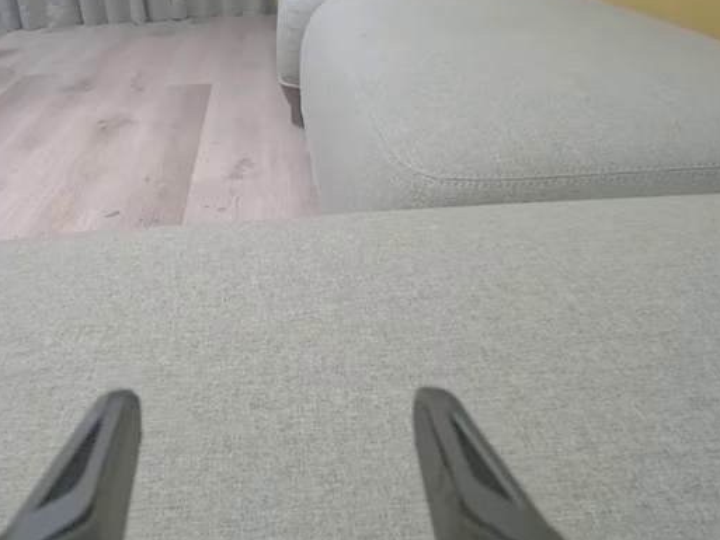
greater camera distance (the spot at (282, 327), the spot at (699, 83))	the spot at (699, 83)
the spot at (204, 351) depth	0.304 m
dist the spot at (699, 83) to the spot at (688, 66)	0.067 m
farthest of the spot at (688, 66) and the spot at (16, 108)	the spot at (16, 108)
